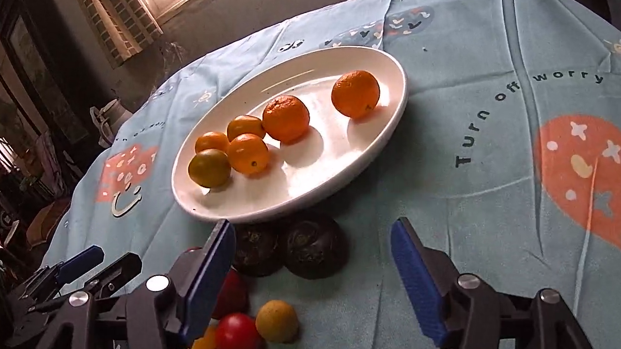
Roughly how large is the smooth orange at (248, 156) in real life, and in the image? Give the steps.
Real size ≈ 3.6 cm
Edges: (241, 135), (254, 173)
Size in the image = √((254 − 241)² + (173 − 135)²) = 40 px
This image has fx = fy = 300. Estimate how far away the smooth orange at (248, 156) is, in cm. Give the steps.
Depth = focal length × real size ÷ size in the image = 300 × 3.6 ÷ 40 = 27.0 cm
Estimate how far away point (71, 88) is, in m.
1.169
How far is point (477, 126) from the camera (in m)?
0.201
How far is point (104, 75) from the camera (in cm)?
133.4
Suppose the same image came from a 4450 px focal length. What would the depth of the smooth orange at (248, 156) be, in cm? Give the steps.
Depth = focal length × real size ÷ size in the image = 4450 × 3.6 ÷ 40 = 400.5 cm
